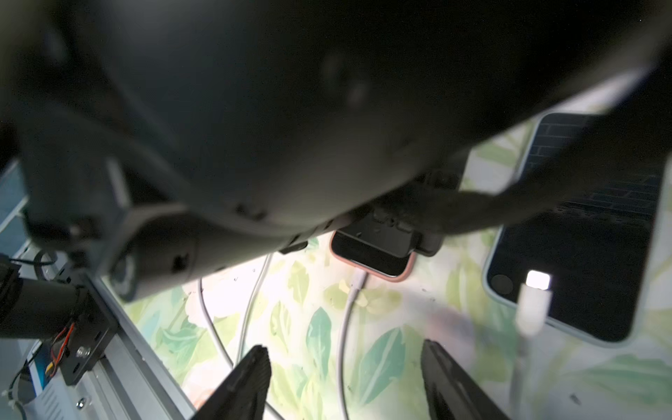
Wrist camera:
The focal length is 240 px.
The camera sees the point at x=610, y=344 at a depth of 13.1 centimetres.
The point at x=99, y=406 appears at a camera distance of 24.8 centimetres.
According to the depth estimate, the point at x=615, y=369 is 12.8 centimetres from the camera.
